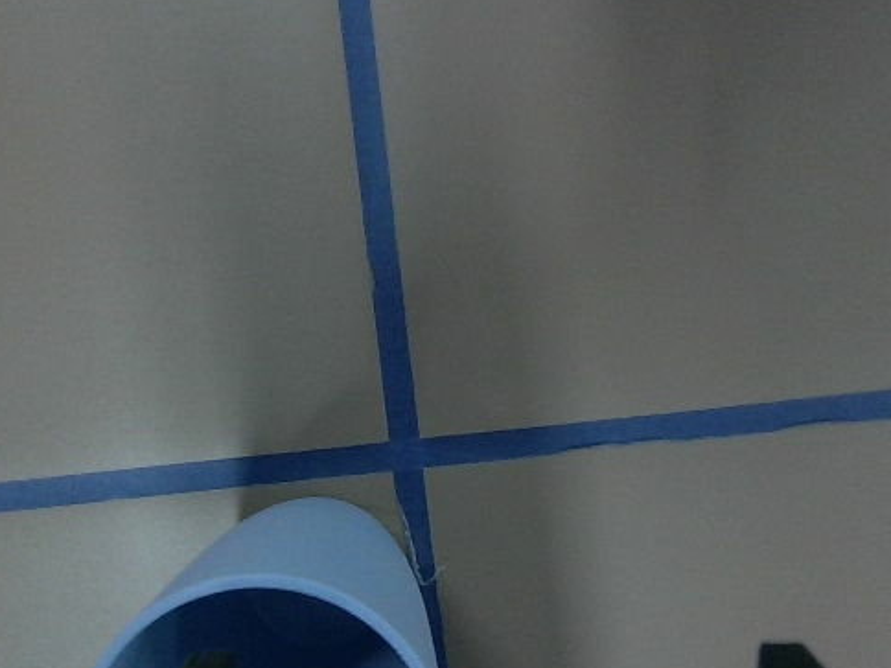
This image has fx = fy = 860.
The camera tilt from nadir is 6°.
